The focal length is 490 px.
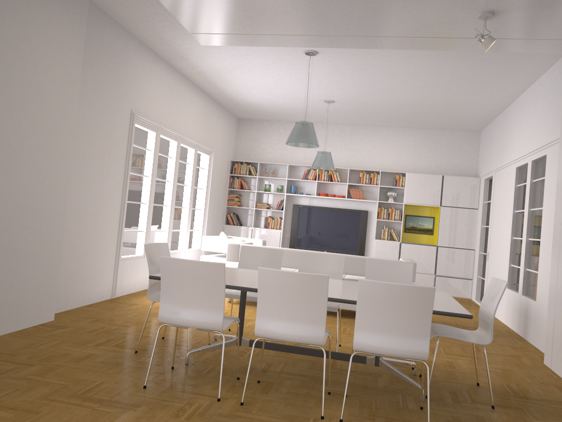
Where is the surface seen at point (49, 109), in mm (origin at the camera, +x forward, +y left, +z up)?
(4684, 2232, 877)

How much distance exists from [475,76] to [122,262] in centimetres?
555

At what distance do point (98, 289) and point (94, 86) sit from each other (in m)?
2.49

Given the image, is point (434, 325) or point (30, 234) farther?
point (30, 234)

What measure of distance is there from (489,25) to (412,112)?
449cm

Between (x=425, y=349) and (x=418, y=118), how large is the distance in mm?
7321

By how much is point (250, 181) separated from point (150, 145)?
4105 mm

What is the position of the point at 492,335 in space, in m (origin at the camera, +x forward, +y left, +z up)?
(3.67, -1.60, -1.01)

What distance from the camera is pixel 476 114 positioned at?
890 centimetres

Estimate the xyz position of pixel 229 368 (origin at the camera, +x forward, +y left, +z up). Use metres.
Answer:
(3.99, 0.42, -1.37)

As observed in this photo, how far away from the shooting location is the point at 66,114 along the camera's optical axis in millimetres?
4942

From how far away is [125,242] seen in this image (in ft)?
22.3

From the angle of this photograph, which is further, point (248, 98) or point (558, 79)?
point (248, 98)

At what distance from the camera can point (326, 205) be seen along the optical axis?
10812 mm

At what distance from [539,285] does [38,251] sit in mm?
5678

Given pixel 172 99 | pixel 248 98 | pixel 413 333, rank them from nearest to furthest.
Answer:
1. pixel 413 333
2. pixel 172 99
3. pixel 248 98

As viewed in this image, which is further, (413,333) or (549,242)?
(549,242)

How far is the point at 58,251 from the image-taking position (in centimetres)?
501

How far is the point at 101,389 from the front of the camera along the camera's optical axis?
3289 millimetres

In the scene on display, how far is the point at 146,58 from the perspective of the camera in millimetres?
6847

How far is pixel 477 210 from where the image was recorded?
32.5 ft

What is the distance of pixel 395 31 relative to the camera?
5.09 meters

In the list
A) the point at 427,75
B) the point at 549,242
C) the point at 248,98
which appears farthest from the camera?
the point at 248,98
